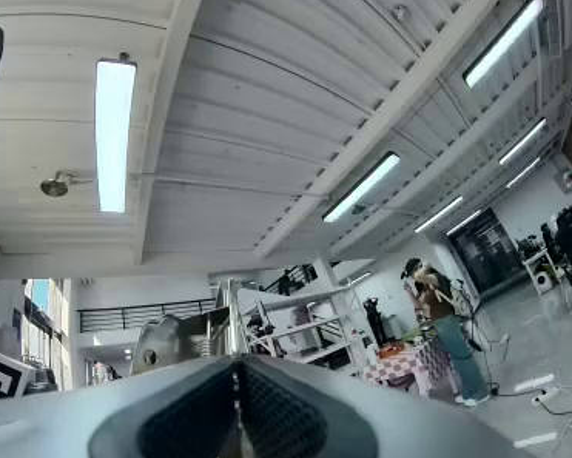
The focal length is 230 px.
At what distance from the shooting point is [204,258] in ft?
10.64

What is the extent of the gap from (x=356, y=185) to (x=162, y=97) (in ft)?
6.93

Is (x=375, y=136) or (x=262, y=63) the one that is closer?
(x=262, y=63)

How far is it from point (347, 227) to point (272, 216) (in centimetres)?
185.7

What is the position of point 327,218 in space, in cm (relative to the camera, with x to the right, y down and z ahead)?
(53.3, -13.8, 299.4)

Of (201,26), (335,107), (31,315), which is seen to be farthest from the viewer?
(31,315)

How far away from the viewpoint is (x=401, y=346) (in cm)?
240.5

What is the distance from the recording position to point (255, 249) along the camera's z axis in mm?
3822

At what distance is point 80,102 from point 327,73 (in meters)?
1.82

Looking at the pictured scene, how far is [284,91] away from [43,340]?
21.987ft

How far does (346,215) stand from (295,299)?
66.74 inches

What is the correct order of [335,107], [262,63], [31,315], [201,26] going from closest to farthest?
[201,26] < [262,63] < [335,107] < [31,315]

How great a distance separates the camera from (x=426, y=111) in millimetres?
2471

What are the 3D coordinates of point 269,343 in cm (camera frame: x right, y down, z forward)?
(-16.6, 133.5, 253.0)

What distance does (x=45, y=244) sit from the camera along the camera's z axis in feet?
5.87

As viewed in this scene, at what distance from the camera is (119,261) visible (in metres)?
2.35

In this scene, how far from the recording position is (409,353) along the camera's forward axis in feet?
6.60

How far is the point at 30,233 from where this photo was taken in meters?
1.56

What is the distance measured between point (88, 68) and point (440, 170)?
432.7cm

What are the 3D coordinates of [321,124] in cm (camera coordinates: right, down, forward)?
(35.5, -98.8, 212.9)

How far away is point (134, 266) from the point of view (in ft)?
8.13

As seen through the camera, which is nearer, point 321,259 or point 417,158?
point 417,158

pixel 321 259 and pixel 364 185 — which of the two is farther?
pixel 321 259
